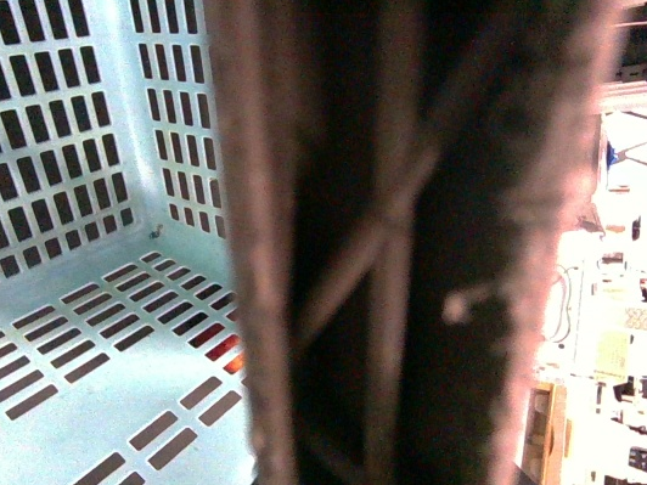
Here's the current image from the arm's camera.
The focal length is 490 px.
is the point at x=163, y=454 more distant from the lens than the point at x=142, y=106
no
Can you measure the point at x=142, y=106 to the point at x=22, y=33? Reply in plain English.
Roughly 7.1 cm in a straight line.
I need to know which of the point at x=16, y=462 and the point at x=150, y=376 is farther from the camera. Reply in plain English.
The point at x=150, y=376 is further.
